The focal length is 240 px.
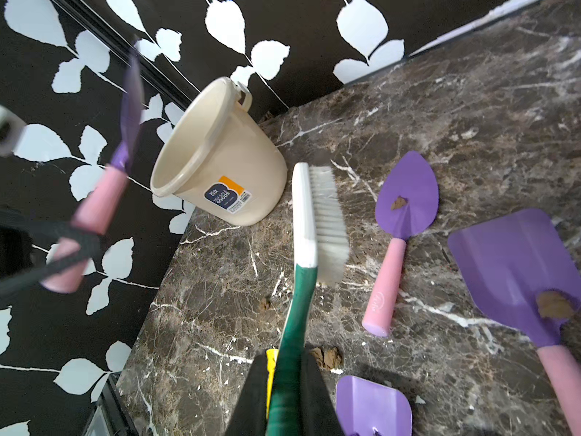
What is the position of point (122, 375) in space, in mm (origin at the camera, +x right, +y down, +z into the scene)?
(-407, 355, 567)

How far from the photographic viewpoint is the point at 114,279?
619 millimetres

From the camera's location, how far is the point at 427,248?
275 mm

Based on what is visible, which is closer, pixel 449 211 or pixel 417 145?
pixel 449 211

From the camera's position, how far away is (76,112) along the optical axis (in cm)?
56.9

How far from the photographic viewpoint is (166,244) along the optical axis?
715 mm

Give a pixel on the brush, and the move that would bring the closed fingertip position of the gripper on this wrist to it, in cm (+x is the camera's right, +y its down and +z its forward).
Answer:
(304,226), offset (1.0, -4.8, 3.8)

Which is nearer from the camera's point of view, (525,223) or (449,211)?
(525,223)

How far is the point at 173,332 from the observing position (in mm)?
511

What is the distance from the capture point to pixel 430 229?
281 millimetres

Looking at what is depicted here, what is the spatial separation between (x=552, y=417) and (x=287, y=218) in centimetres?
35.2

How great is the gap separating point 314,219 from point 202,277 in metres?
0.463

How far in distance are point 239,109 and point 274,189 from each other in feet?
0.447

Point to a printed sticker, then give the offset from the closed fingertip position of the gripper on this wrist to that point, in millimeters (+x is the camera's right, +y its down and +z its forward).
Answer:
(226, 196), offset (-103, -86, 308)

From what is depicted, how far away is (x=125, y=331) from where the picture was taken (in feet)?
2.078

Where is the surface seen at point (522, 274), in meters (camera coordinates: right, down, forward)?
(0.196, 0.045, 0.212)

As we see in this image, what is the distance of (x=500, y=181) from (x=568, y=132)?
0.065 meters

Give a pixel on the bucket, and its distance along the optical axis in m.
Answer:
(238, 158), 0.380 m

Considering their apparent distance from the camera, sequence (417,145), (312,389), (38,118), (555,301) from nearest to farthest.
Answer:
1. (312,389)
2. (555,301)
3. (417,145)
4. (38,118)

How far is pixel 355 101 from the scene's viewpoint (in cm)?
45.7
